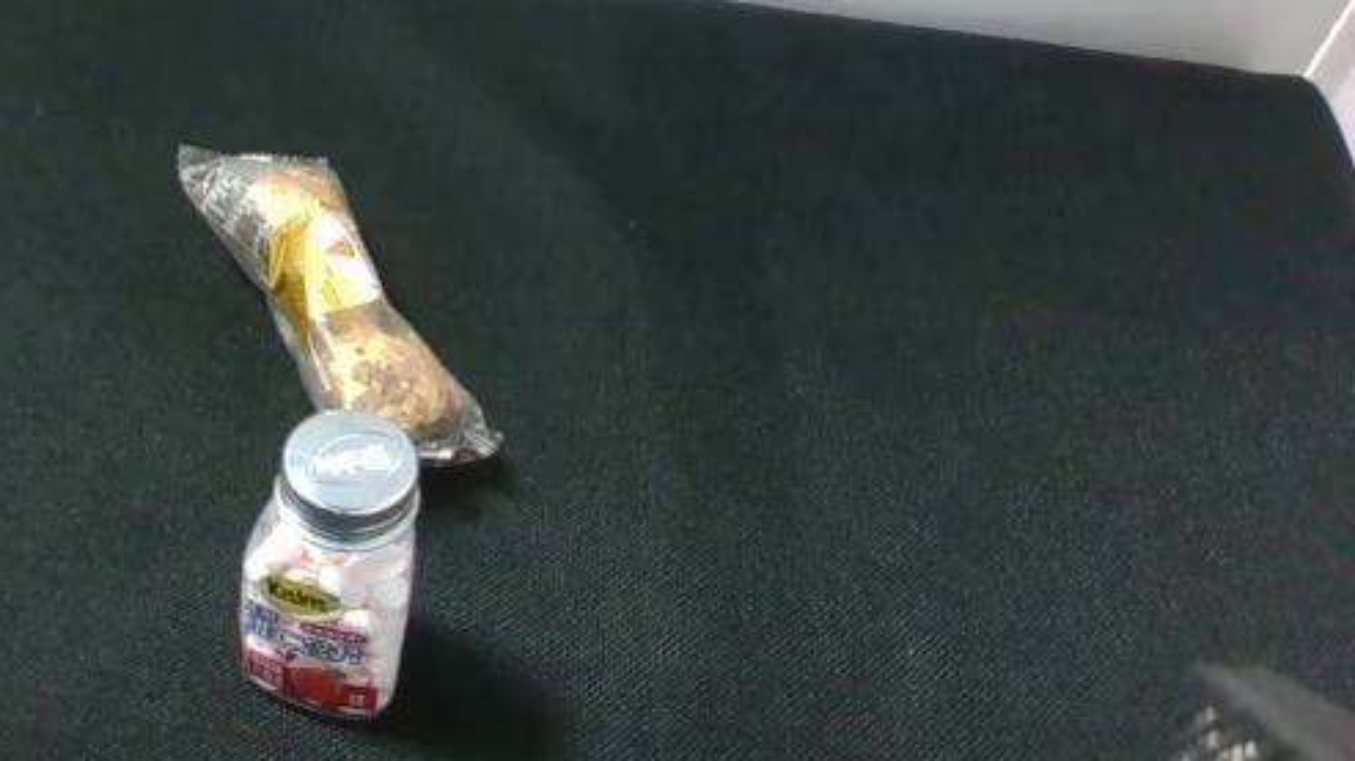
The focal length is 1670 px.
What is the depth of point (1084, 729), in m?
0.459
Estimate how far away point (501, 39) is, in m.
0.628
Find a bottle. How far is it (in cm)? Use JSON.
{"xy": [331, 542], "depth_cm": 37.6}
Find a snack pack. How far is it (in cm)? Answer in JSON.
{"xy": [284, 218], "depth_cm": 49.6}
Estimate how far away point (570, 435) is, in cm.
50.3
